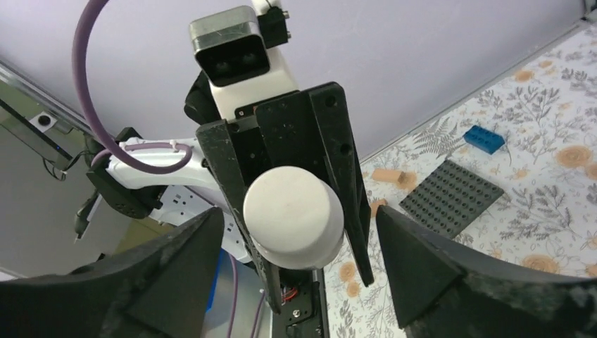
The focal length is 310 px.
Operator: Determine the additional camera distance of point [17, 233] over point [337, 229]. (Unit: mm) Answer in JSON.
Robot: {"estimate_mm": 932}
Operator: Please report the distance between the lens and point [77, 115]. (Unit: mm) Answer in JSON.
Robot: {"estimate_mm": 726}
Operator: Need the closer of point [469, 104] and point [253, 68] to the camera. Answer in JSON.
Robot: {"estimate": "point [253, 68]"}
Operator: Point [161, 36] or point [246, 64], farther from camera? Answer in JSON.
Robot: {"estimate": "point [161, 36]"}
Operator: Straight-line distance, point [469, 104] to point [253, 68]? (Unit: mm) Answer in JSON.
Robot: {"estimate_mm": 586}
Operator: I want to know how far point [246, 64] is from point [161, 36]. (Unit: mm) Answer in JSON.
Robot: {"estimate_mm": 546}
